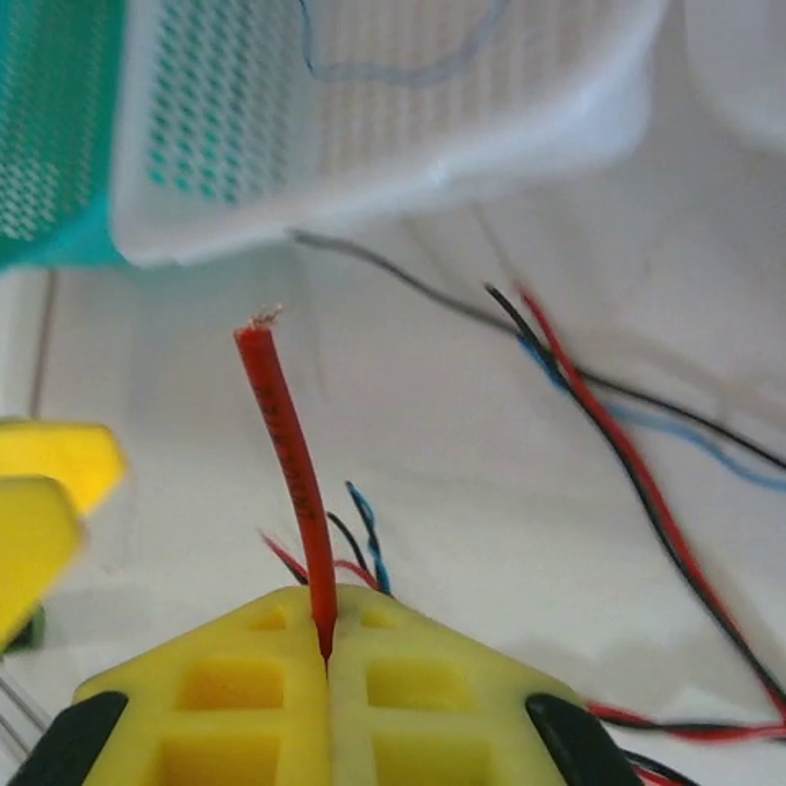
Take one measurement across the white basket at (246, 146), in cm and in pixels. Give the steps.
Physical size ≈ 24.7 cm
Edges: (115, 132), (642, 132)
Size in the image = 642 - 115 = 527 px
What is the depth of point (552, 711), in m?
0.061
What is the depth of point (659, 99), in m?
0.245
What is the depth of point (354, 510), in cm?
33.0
